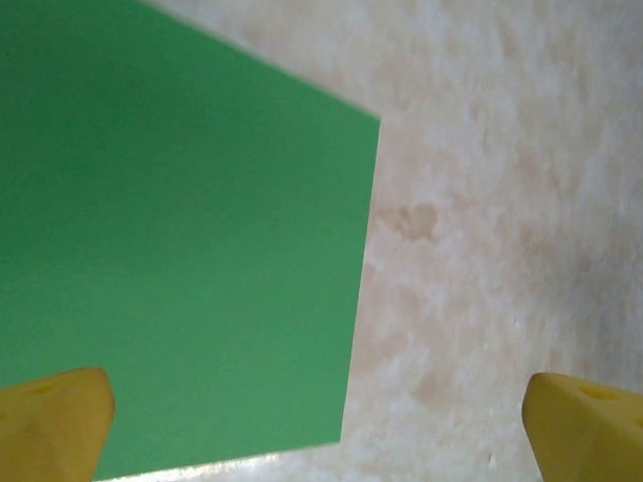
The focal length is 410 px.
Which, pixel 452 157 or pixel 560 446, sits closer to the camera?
pixel 560 446

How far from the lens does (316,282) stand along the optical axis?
0.23m

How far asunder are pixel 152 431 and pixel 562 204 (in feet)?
1.38

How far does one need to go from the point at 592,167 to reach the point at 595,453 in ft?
1.62

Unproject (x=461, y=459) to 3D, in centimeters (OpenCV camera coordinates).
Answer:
(10.5, 16.5, 31.0)

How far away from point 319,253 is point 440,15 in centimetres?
20.1

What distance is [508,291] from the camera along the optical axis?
0.35 metres

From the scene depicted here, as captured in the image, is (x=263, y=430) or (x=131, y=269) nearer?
(x=131, y=269)

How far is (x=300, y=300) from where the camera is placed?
21.9 centimetres

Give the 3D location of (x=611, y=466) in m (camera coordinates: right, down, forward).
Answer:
(0.049, 0.038, 0.070)

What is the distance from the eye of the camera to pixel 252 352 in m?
0.20

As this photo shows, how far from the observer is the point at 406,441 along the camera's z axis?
0.893 ft

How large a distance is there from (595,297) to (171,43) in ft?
1.67

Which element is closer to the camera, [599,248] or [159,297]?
[159,297]

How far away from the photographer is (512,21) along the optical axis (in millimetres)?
359

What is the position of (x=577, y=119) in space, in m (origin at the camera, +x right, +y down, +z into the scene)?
(0.277, -0.131, 0.447)

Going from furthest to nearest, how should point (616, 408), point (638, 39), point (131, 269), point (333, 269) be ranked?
point (638, 39)
point (333, 269)
point (131, 269)
point (616, 408)

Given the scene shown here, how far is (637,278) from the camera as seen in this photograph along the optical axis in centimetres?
57.5

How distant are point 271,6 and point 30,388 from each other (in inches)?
7.83

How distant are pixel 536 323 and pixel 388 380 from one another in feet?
0.67

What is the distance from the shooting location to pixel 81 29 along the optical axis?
0.15m

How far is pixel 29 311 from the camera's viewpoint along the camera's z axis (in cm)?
14.5

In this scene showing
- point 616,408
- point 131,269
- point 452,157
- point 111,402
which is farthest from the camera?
point 452,157
